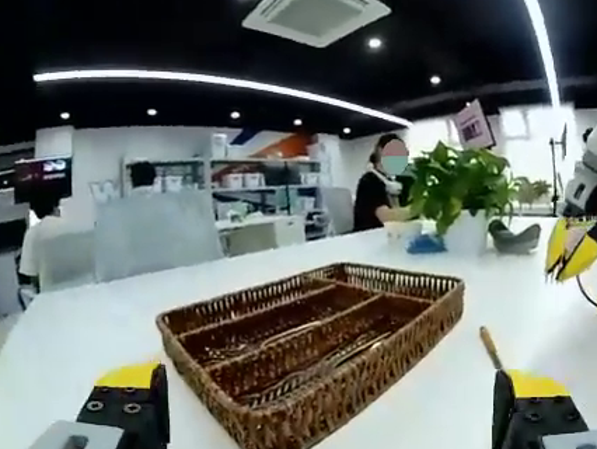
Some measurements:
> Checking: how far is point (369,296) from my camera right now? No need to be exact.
about 38 cm
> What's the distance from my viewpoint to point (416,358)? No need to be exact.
about 27 cm
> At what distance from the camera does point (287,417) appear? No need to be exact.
about 16 cm
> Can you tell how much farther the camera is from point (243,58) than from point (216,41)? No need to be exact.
about 47 cm
